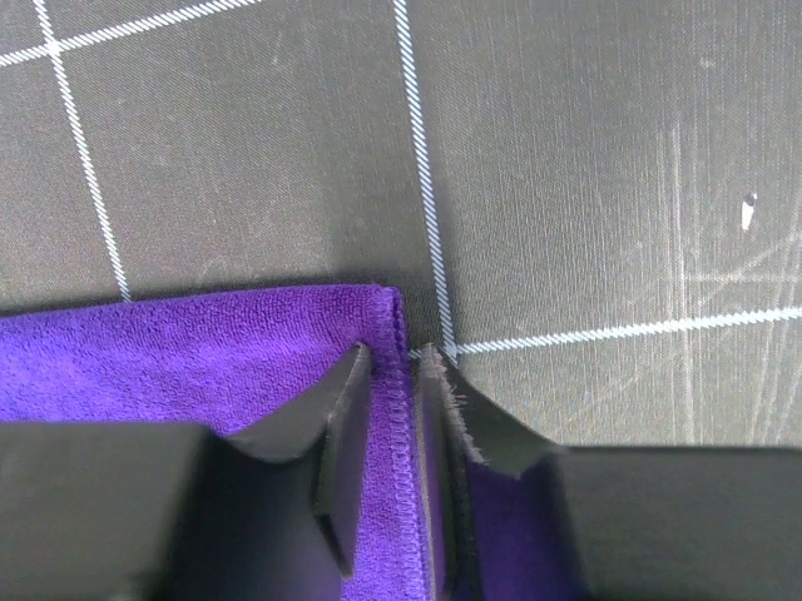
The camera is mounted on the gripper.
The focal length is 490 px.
Query: The gripper needs to line up with the towel at pixel column 189, row 352; what side-to-side move does that take? Roughly is fine. Reply in plain English.
Result: For the towel at pixel column 189, row 352: 7 cm to the left.
Query: What's the distance from my viewpoint to the towel at pixel column 189, row 352? Roughly is fine. Tell me briefly.
Result: 16 cm or so.
